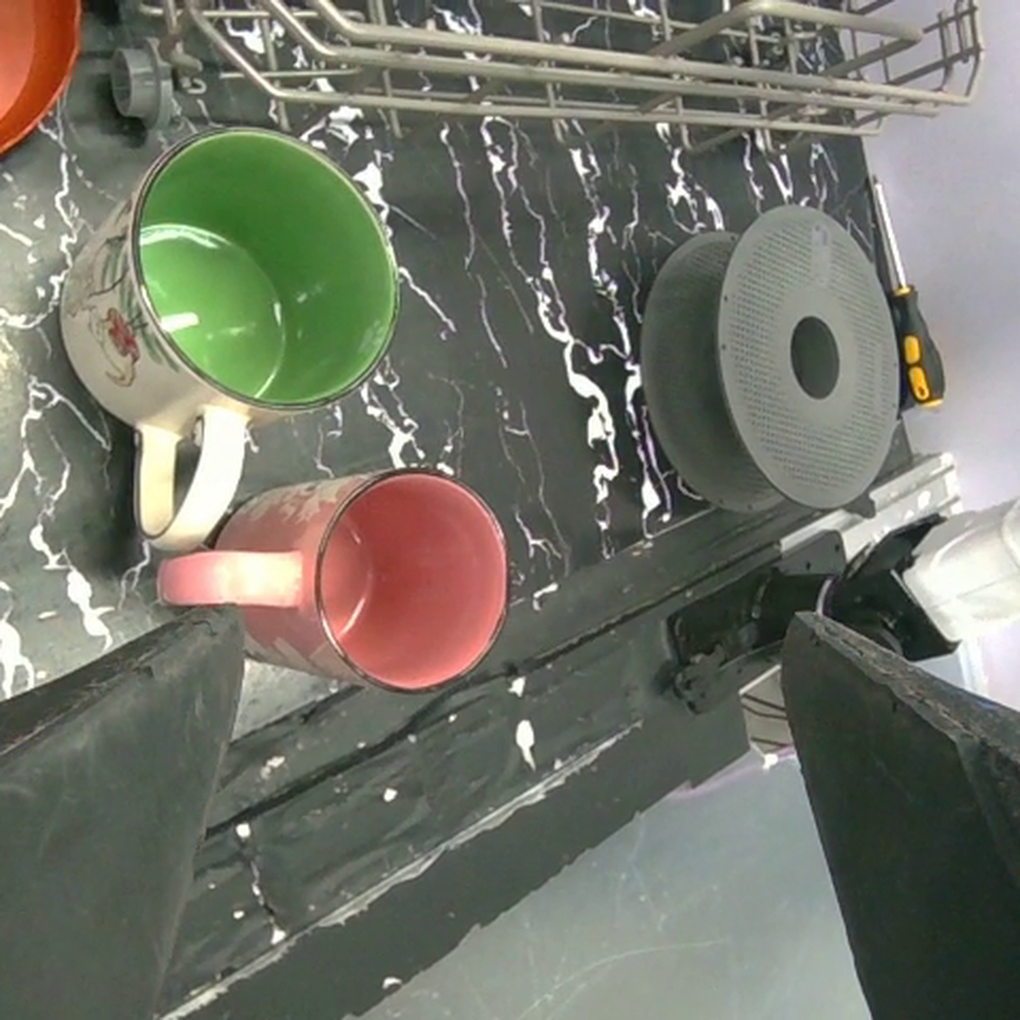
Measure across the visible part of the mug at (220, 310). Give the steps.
True size ≈ 13.6 cm
Edge pixels: (115, 416), (349, 181)
Size in the image = √((349 - 115)² + (416 - 181)²) = 332 px
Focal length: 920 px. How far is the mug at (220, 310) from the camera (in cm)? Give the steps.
Depth = focal length × true size / size in the image = 920 × 13.6 / 332 = 37.7 cm
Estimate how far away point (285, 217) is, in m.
0.376
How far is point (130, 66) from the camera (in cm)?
37.4
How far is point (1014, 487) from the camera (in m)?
0.786
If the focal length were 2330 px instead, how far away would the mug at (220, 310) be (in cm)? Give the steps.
Depth = focal length × true size / size in the image = 2330 × 13.6 / 332 = 95.4 cm
